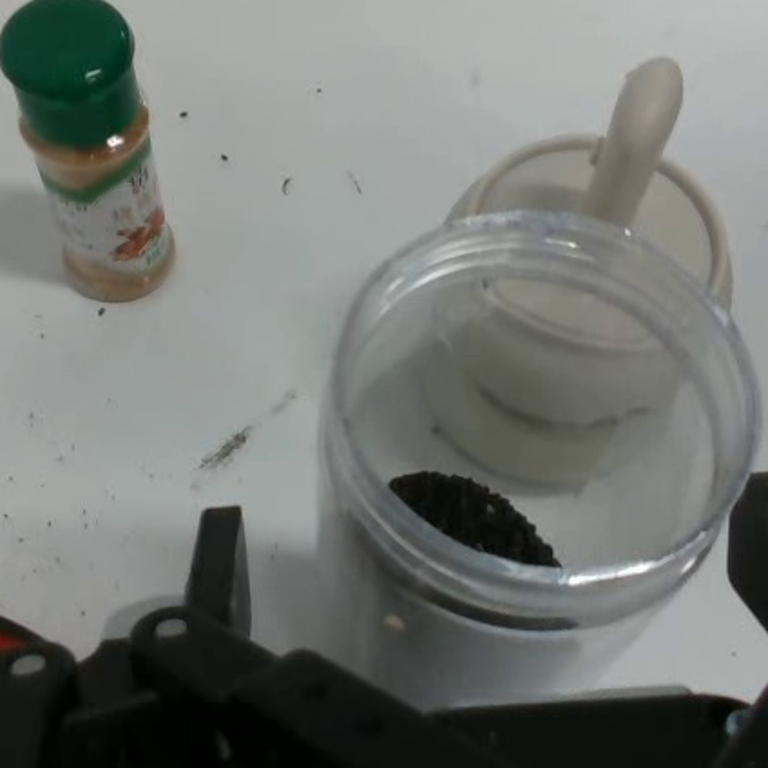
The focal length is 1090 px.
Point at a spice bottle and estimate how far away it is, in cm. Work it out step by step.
Pixel: (66, 44)
Edge pixels: (34, 159), (150, 135)
Size in the image = sqrt((150 - 34)**2 + (159 - 135)**2) = 118 px
Actual size ~ 3.4 cm
Distance from the camera = focal length * actual size / size in the image = 1090 * 3.4 / 118 = 31.4 cm
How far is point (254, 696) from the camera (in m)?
0.115
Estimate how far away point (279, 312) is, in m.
0.375
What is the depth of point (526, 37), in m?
0.437
